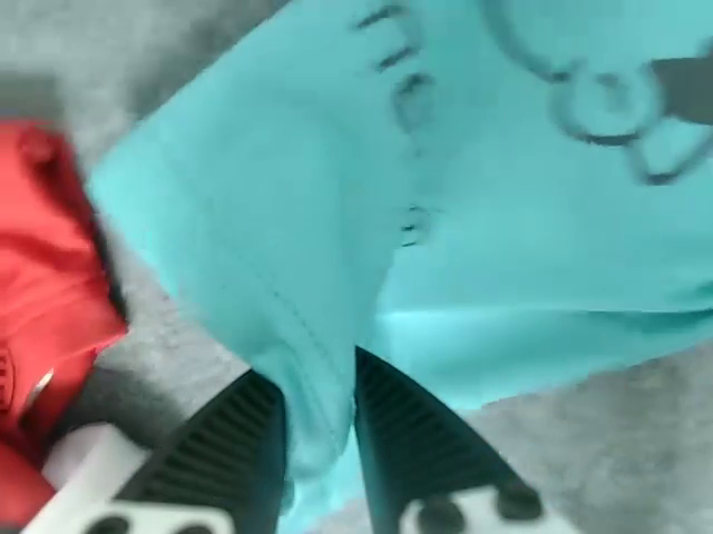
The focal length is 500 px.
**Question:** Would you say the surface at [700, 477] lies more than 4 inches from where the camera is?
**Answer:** Yes

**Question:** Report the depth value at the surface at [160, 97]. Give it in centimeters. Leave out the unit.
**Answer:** 12.6

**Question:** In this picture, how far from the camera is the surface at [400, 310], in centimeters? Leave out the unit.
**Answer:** 14.5

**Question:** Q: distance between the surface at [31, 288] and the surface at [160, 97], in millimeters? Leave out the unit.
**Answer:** 58

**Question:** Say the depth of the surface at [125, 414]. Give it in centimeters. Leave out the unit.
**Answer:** 17.3

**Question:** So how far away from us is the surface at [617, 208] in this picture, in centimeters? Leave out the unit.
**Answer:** 13.6

